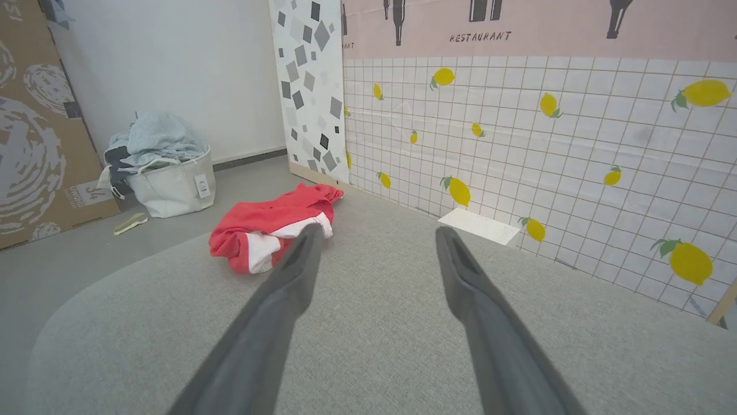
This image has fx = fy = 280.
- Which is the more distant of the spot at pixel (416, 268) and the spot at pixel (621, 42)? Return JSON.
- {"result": "spot at pixel (621, 42)"}
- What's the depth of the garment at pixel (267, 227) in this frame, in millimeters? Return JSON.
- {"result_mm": 347}
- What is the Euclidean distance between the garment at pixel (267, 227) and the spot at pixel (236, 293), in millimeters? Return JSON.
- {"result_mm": 81}
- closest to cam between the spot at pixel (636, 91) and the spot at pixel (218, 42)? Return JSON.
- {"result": "spot at pixel (636, 91)"}
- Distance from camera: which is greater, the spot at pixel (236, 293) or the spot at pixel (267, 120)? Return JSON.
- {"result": "spot at pixel (267, 120)"}
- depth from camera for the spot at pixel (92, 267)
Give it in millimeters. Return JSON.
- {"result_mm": 1040}
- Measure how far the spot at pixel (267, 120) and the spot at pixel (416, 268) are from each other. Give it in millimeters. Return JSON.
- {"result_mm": 1919}
